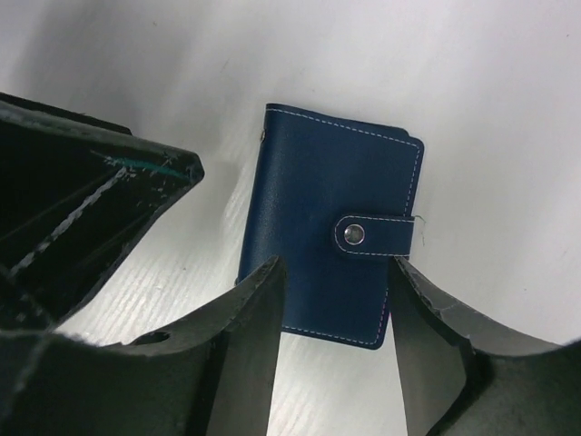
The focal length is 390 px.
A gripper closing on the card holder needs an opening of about 0.08 metres.
